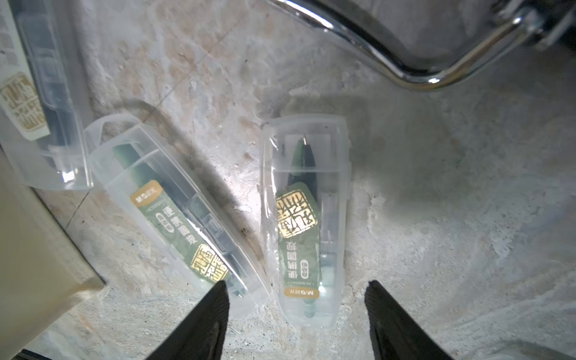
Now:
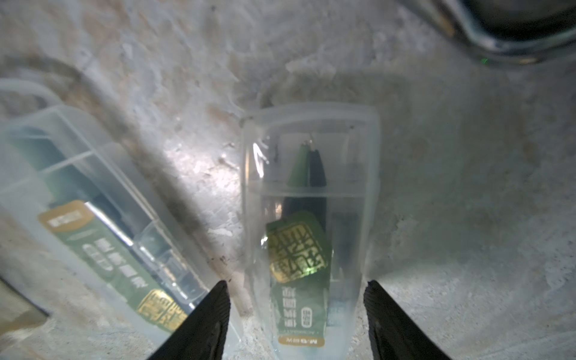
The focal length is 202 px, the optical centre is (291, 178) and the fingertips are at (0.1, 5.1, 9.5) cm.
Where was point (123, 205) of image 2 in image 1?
[179, 183]
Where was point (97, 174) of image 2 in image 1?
[164, 163]
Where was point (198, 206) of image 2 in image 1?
[228, 188]
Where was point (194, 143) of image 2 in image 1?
[229, 142]
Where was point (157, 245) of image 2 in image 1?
[201, 210]
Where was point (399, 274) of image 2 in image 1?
[377, 243]
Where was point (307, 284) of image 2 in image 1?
[303, 238]
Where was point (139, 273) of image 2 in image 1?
[191, 232]
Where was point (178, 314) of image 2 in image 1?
[219, 265]
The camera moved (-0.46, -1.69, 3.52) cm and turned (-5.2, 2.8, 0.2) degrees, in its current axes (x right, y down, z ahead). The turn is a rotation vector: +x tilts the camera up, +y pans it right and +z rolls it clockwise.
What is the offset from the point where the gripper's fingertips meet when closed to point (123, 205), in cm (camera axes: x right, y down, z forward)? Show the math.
In image 1: (179, 183)
Lens distortion: small
With the camera's turn undone = (179, 183) rotated by (5.2, -2.8, -0.2) degrees = (165, 165)
Shift in x = 165 − 123 = 42 px
Pixels from centre = 165 − 291 = -126 px
Depth = (focal length × move right − pixels from centre × move ahead) / shift = (202 × (-0.46) − (-126) × 3.52) / 42 = (-92.92 − (-443.52)) / 42 = 350.6 / 42 = 8.3 cm
Right of the camera = (x − centre x) × depth / focal length = (123 − 291) × 8.3 / 202 = -6.9 cm
Down from the camera = (y − centre y) × depth / focal length = (205 − 178) × 8.3 / 202 = 1.1 cm
From the fingertips = (right, down, depth) − fingertips = (-6.9, 1.1, 8.3) − (0.1, 5.1, 9.5) = (-7.0, -4.0, -1.2) cm
Between the fingers? no
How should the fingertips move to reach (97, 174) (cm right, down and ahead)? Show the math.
In image 1: (164, 163)
Lens distortion: small
With the camera's turn undone = (164, 163) rotated by (5.2, -2.8, -0.2) degrees = (148, 144)
Shift in x = 148 − 97 = 51 px
Pixels from centre = 148 − 291 = -143 px
Depth = (focal length × move right − pixels from centre × move ahead) / shift = (202 × (-0.46) − (-143) × 3.52) / 51 = (-92.92 − (-503.36)) / 51 = 410.44 / 51 = 8.0 cm
Right of the camera = (x − centre x) × depth / focal length = (97 − 291) × 8.0 / 202 = -7.7 cm
Down from the camera = (y − centre y) × depth / focal length = (174 − 178) × 8.0 / 202 = -0.2 cm
From the fingertips = (right, down, depth) − fingertips = (-7.7, -0.2, 8.0) − (0.1, 5.1, 9.5) = (-7.8, -5.3, -1.5) cm
Between the fingers? no
